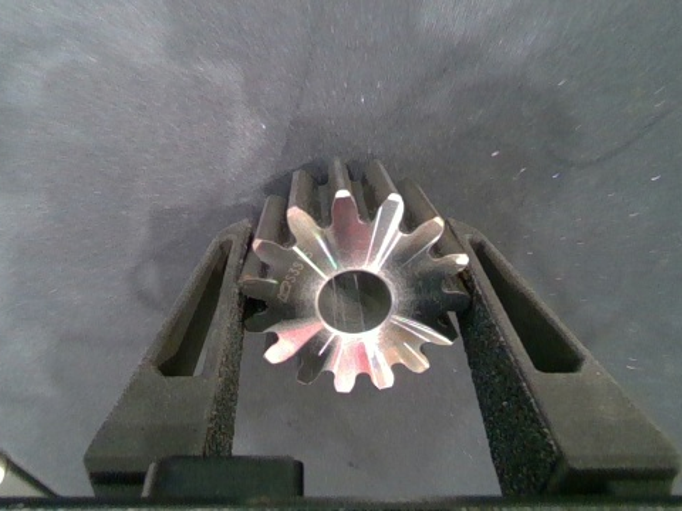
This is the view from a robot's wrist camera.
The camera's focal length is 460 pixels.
**If I'm looking through this camera, how far away is the larger gear at x=357, y=295? A rough figure will do.**
From where the picture was taken, the larger gear at x=357, y=295 is about 11 centimeters away.

**What's the distance to point x=256, y=440 from the camera position? A rough figure will do.**
Point x=256, y=440 appears at a camera distance of 18 centimeters.

**I'm trying to figure out if point x=257, y=34 or point x=166, y=388 is closer to the camera. Which?**
Between point x=257, y=34 and point x=166, y=388, the one closer to the camera is point x=166, y=388.

**What is the direct line distance between the larger gear at x=357, y=295 and point x=49, y=305? A rough figure will do.**
From the larger gear at x=357, y=295 to point x=49, y=305 it is 11 centimeters.

**How far back from the lens is point x=428, y=402? A rough figure will do.**
Measured from the camera, point x=428, y=402 is 17 centimeters away.

**What distance separates point x=428, y=402 from point x=166, y=388? A rough figure will do.**
The Euclidean distance from point x=428, y=402 to point x=166, y=388 measures 12 centimeters.

